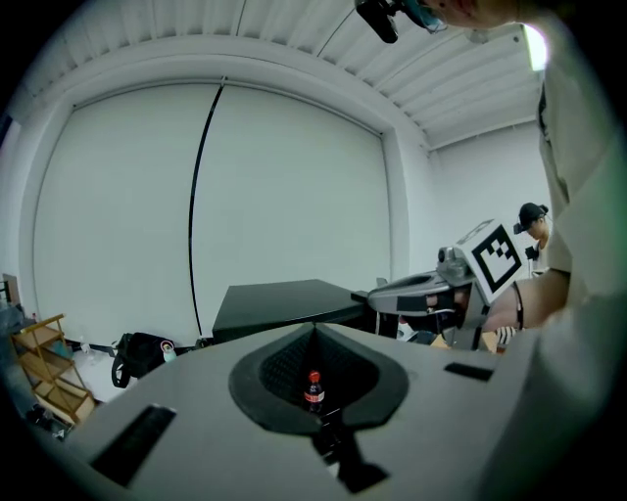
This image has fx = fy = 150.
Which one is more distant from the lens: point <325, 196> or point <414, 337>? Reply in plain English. Point <414, 337> is farther.
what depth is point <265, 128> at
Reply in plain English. It's about 89.7cm away.
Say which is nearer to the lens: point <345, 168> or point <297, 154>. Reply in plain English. Point <297, 154> is the nearer one.
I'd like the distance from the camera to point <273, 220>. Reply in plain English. I'd say 95.0cm.
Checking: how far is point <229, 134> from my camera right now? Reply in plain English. It's about 79.3cm away.
